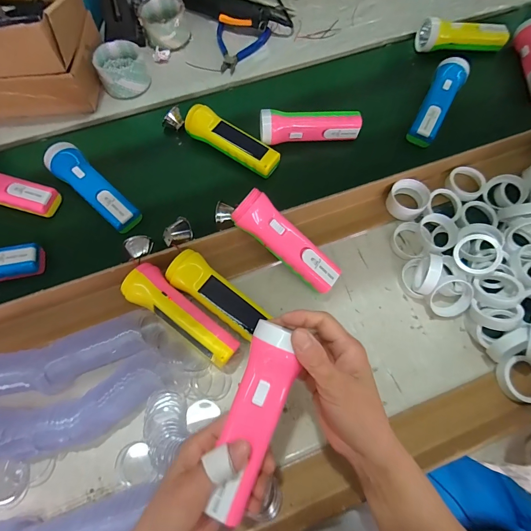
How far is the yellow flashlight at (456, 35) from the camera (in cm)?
59.9
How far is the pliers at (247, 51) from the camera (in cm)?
60.6
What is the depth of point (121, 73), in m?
0.535
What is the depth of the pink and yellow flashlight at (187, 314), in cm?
38.8
